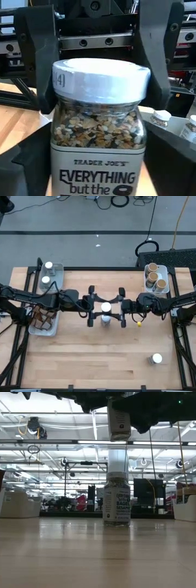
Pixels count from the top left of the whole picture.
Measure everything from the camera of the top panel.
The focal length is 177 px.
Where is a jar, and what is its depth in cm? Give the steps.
Pixel: (98, 125)
Edges: (51, 126), (145, 128)
Span in the image = sqrt((145 - 51)^2 + (128 - 126)^2) = 94 px
Actual span ≈ 4.1 cm
Depth = focal length * actual span / span in the image = 177 * 4.1 / 94 = 7.7 cm
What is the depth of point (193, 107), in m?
3.213
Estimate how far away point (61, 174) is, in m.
0.076
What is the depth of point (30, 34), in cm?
11.6
